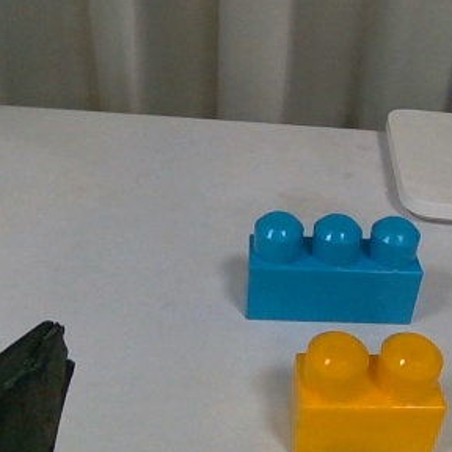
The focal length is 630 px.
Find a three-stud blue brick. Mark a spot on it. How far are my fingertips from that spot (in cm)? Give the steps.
Where the fingertips would meet: pixel (325, 344), depth ~ 10.2 cm
Three-stud blue brick: pixel (333, 275), depth ~ 34.2 cm
Forward = object depth - fingertip depth = 34.2 - 10.2 = 24.0 cm
Right of the fingertips ~ 2.9 cm
Down from the fingertips ~ 0.6 cm
Straight-line distance = sqrt(forward**2 + right**2 + down**2) = sqrt(24.0**2 + 2.9**2 + 0.6**2) = 24.2 cm
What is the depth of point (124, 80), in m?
0.615
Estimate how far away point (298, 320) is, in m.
0.361
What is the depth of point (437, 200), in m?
0.452
